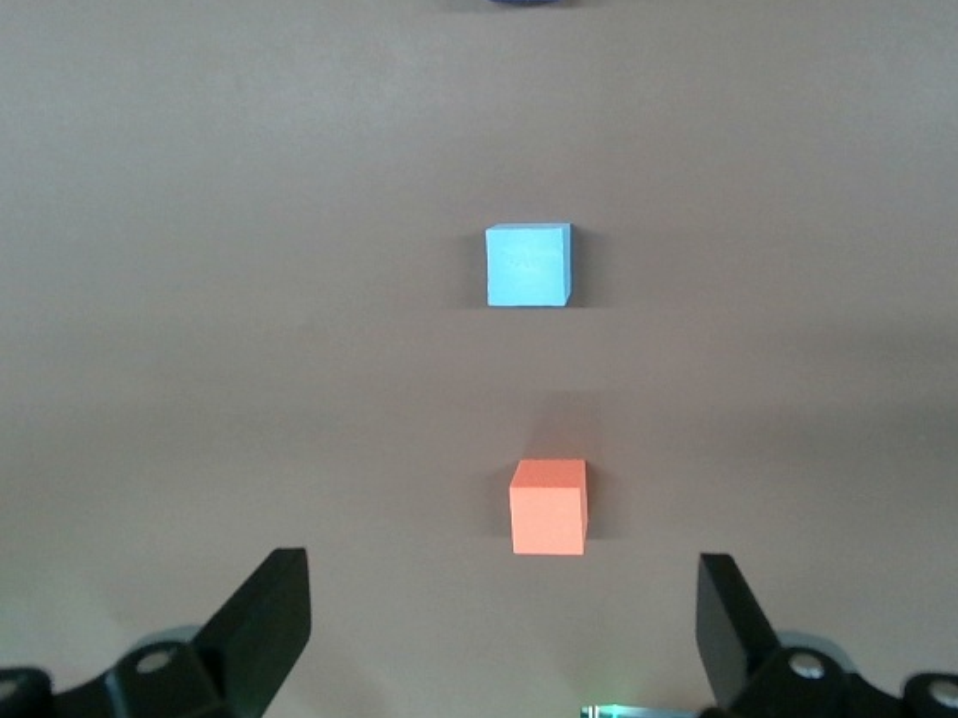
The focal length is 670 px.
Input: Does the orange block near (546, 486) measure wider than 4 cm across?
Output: Yes.
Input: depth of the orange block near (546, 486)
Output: 56.2 cm.
